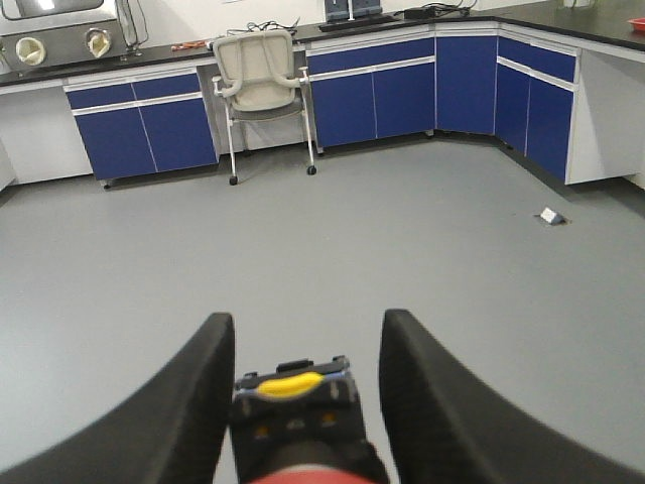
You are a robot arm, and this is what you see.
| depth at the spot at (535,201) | 2.34 meters |
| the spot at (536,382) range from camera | 1.40 meters |
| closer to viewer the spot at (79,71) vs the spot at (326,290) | The spot at (326,290) |
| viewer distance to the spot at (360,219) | 2.42 meters |
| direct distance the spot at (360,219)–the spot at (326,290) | 0.60 meters |
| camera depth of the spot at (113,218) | 2.87 meters |
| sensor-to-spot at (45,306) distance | 2.12 meters |
